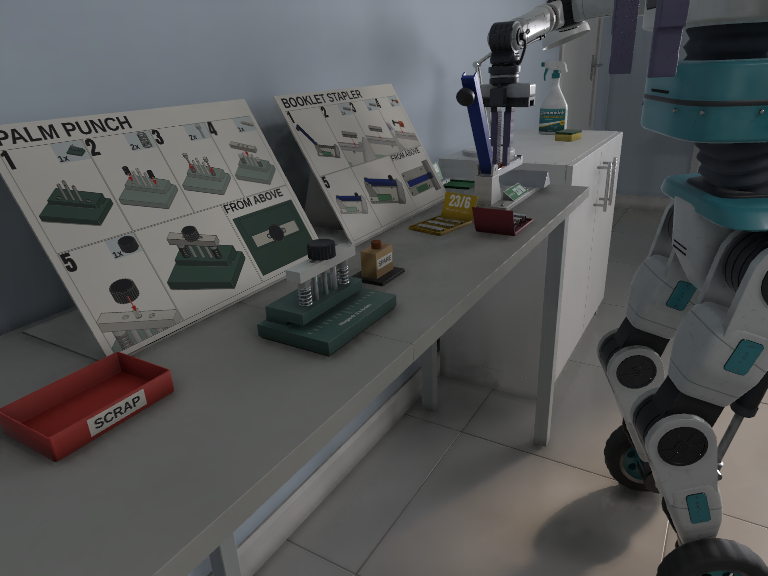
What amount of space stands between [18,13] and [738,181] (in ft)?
3.59

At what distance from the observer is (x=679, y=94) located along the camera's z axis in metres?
0.88

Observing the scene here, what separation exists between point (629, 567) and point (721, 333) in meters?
0.67

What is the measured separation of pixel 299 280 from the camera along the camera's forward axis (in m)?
0.65

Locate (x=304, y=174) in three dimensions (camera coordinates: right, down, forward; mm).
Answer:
(-177, -253, 1237)

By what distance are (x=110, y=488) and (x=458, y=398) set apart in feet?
5.14

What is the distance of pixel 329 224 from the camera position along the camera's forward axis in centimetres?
113.0

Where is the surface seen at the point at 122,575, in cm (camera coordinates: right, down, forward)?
(-17.7, 19.4, 37.4)

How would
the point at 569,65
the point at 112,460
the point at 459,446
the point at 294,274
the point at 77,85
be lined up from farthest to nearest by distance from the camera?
the point at 569,65
the point at 459,446
the point at 77,85
the point at 294,274
the point at 112,460

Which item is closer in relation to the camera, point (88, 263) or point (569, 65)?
point (88, 263)

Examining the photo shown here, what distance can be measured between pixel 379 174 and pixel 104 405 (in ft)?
2.43

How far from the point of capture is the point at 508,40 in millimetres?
1151

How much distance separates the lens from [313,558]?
132.7 cm

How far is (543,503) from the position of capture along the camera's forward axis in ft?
4.79

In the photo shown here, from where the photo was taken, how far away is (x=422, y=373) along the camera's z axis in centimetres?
181.7

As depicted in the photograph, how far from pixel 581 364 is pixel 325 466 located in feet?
3.64

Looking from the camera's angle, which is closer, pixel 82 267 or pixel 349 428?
pixel 82 267

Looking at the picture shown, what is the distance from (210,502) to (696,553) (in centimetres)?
102.5

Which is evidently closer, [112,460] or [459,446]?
[112,460]

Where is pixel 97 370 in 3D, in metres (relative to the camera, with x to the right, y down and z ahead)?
(-0.312, 0.090, 0.602)

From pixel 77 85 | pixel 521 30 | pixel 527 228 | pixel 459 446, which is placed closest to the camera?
pixel 77 85

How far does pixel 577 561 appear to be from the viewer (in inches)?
50.73

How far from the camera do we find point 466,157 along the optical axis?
177.0cm
